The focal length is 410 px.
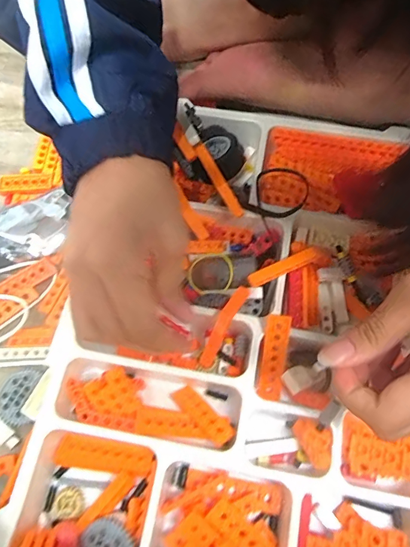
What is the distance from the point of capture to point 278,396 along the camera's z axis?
0.960 ft

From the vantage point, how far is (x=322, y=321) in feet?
1.025

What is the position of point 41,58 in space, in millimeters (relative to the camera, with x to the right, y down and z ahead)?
(-84, -111, 215)

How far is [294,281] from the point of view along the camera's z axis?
0.986 ft

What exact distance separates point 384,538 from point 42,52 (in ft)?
1.087

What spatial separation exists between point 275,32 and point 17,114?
25.9 cm

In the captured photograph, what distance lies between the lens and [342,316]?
31.3 centimetres

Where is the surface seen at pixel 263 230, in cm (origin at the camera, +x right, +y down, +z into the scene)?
(4.8, -3.5, 33.7)

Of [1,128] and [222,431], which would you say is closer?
[222,431]

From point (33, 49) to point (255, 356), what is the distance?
0.222 metres

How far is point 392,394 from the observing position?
0.192 metres

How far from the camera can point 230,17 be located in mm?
385

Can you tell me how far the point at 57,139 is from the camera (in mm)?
230

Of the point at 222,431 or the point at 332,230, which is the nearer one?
the point at 222,431

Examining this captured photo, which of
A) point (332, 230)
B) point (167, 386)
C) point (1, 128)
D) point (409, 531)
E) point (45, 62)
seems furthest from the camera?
point (1, 128)

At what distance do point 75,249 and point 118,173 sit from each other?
0.047 meters

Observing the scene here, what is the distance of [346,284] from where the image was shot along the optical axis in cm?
32.1

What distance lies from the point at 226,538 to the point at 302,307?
0.156m

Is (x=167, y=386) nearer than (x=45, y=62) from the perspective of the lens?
No

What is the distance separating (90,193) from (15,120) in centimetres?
24.5

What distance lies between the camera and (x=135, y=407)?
0.282 m

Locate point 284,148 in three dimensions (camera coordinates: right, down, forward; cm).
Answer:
(6.8, -10.8, 35.4)

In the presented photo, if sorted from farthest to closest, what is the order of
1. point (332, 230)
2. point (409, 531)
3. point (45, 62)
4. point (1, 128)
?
point (1, 128) > point (332, 230) > point (409, 531) > point (45, 62)
